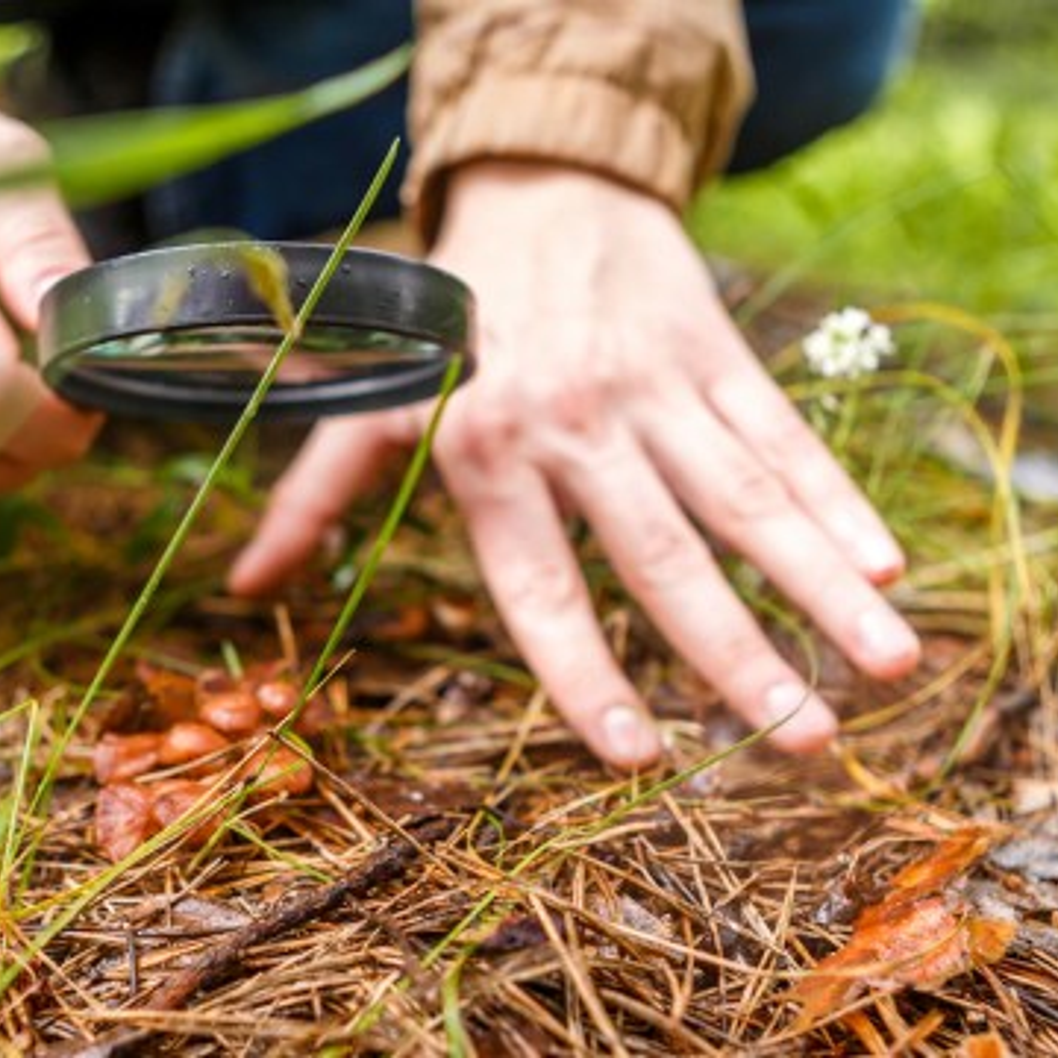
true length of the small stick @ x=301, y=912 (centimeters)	6.9
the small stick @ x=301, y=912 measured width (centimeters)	0.6
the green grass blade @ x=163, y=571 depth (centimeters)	28.0
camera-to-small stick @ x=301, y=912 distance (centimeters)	28.3
